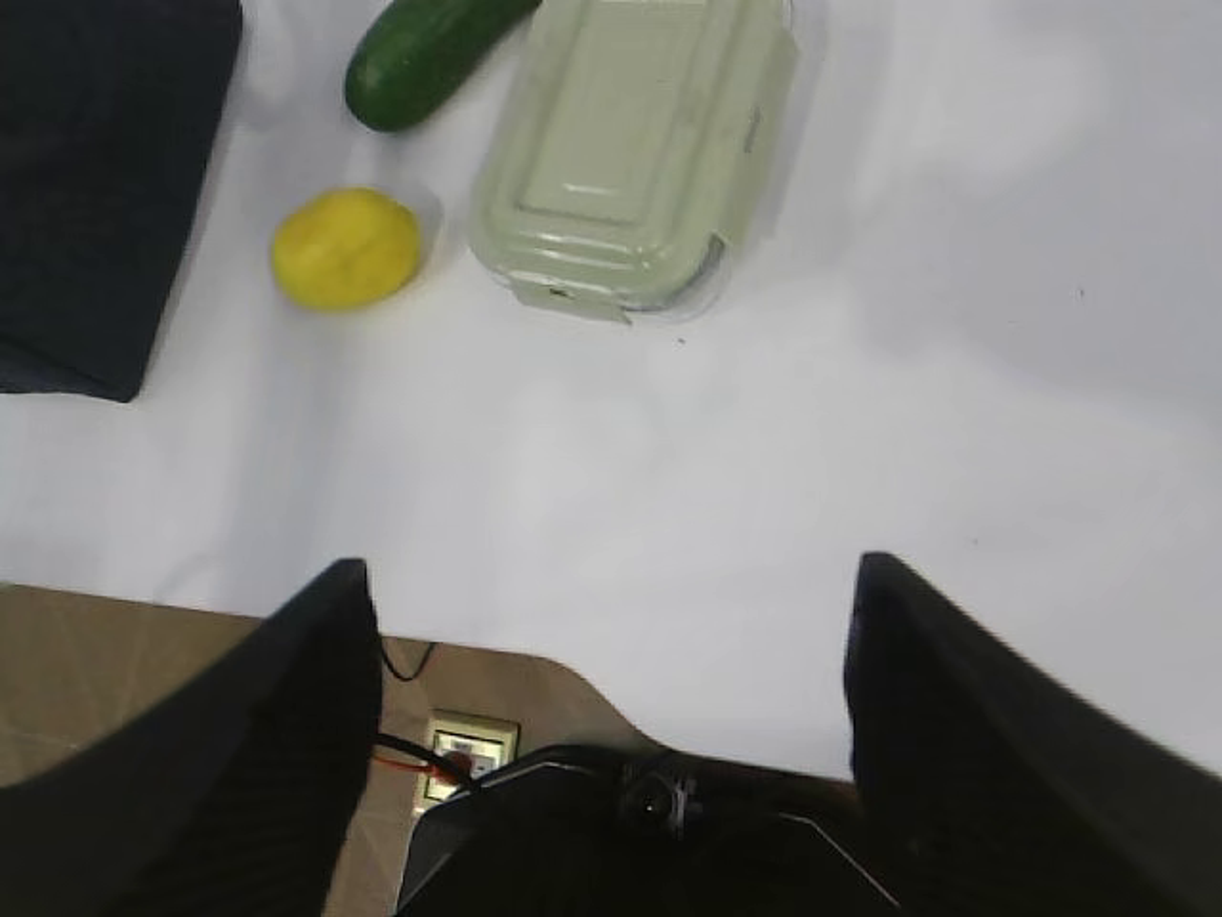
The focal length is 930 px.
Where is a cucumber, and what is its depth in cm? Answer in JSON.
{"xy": [417, 52], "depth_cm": 42.2}
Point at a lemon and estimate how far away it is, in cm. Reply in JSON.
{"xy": [346, 249], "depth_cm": 39.6}
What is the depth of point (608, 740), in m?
1.126
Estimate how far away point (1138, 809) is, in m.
0.068
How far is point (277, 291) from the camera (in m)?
0.451
